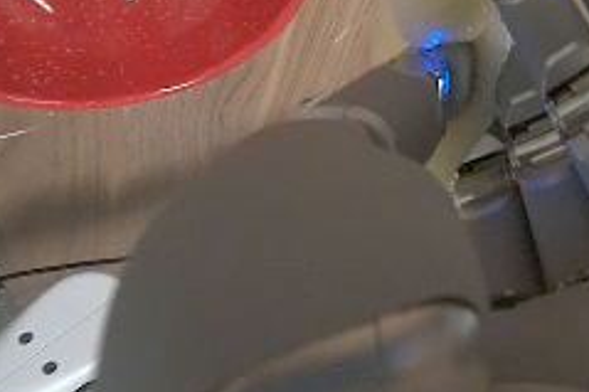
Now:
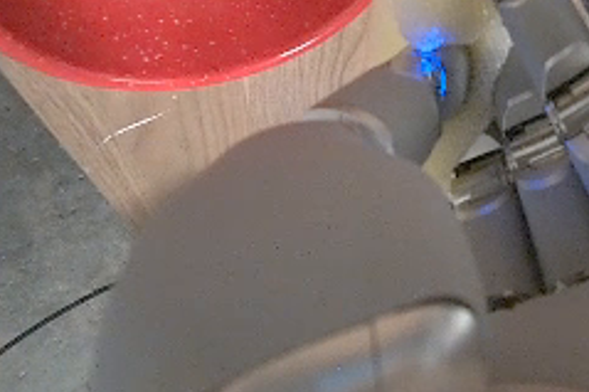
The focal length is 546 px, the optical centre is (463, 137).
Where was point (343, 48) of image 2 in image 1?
[224, 88]
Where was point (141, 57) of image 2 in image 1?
[31, 79]
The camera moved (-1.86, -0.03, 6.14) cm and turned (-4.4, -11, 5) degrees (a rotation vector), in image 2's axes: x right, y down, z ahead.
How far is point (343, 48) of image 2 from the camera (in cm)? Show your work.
Same point in image 1: (224, 88)
Lens distortion: small, but non-square pixels can throw off triangulation
Estimated depth ≈ 39.2 cm
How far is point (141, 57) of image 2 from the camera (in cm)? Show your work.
Same point in image 1: (31, 79)
Lens distortion: small, but non-square pixels can throw off triangulation
Estimated depth ≈ 22.8 cm
